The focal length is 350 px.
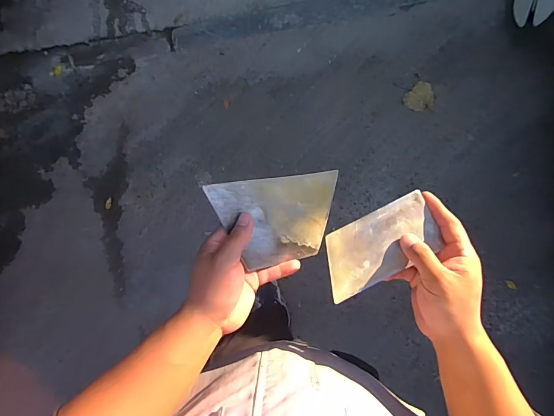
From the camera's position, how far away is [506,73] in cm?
150.7

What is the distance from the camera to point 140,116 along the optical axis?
4.975ft

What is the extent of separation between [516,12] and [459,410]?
1.757 metres

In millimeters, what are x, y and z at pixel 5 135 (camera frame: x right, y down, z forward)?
(-1207, -324, 1614)

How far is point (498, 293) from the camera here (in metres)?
1.348

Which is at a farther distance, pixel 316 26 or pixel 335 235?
pixel 316 26

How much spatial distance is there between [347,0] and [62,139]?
55.55 inches

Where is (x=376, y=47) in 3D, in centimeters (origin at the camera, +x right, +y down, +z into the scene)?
(45.0, -72.1, 153.6)

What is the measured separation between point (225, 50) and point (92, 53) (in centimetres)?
59.8

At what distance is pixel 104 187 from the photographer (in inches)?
58.79

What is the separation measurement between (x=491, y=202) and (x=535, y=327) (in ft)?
1.679

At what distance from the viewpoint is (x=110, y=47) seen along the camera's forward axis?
1.590 m

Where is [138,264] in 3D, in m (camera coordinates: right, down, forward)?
(-0.557, 0.230, 1.437)

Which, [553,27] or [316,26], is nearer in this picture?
[553,27]

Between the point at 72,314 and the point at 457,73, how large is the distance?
1.941 metres

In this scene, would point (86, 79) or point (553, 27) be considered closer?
point (553, 27)

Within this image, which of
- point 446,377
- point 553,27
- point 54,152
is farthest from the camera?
point 54,152

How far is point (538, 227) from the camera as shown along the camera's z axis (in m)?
1.336

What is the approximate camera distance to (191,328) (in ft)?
1.174

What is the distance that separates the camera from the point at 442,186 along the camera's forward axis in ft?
4.684

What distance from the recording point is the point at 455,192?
141.8cm

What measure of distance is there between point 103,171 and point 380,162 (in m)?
1.179

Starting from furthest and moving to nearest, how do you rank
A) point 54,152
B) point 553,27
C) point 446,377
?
point 54,152 > point 553,27 > point 446,377
